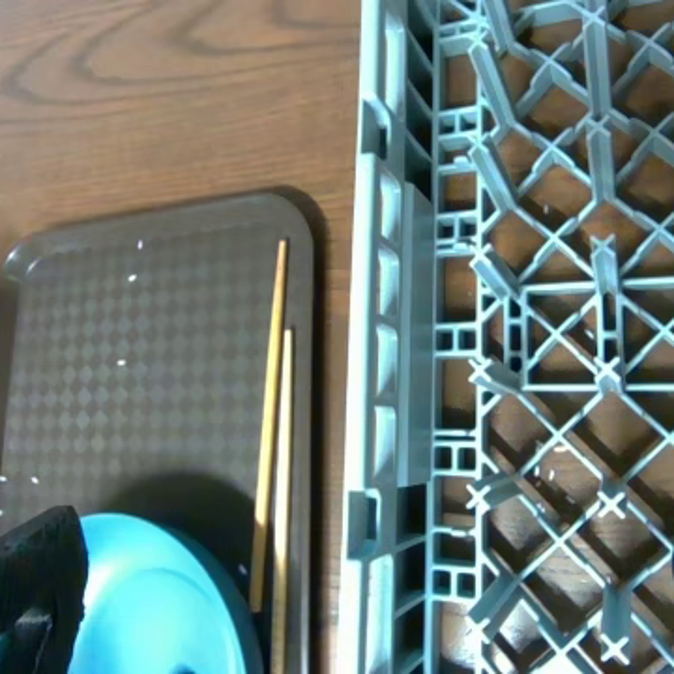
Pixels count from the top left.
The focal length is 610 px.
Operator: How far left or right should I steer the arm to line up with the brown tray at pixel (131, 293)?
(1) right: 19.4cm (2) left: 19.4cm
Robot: 2
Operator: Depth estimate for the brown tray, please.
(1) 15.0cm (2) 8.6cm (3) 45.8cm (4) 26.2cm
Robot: 3
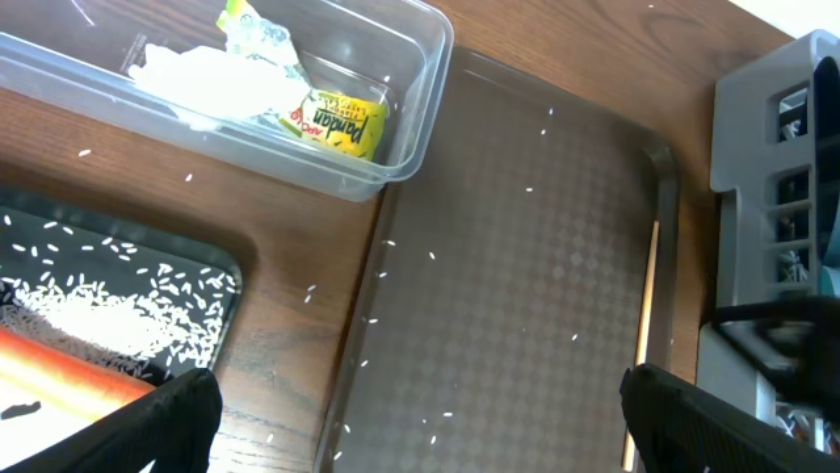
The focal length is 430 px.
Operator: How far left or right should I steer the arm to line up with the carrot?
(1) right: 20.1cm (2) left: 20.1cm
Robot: 2
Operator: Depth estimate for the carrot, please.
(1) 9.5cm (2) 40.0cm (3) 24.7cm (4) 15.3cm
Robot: 3
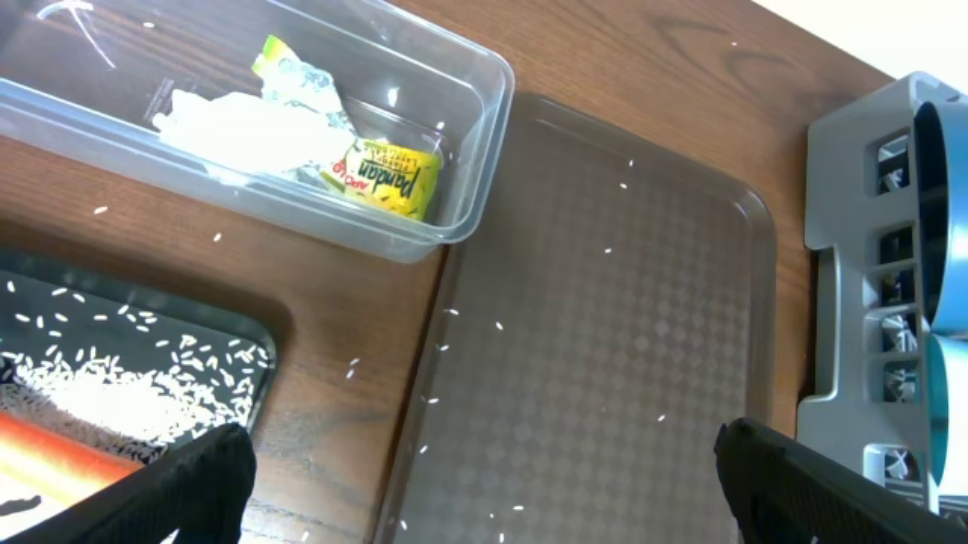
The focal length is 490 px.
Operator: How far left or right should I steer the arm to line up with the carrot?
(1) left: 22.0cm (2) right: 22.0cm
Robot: 1
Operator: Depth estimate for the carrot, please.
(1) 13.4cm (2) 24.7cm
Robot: 2
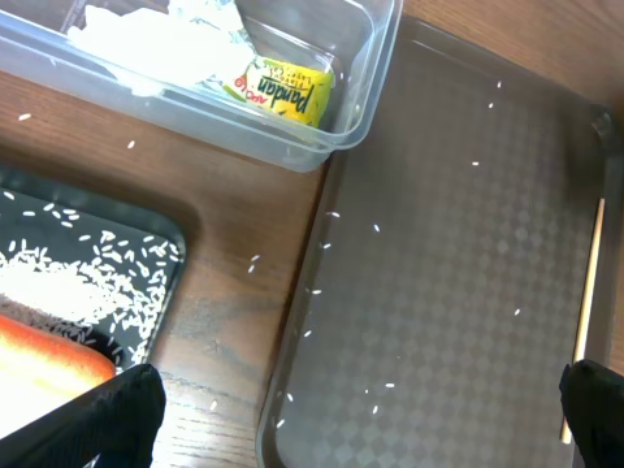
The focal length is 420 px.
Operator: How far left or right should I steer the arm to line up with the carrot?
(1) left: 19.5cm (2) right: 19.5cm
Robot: 1
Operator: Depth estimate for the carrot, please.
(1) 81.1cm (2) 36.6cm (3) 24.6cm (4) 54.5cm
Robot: 3
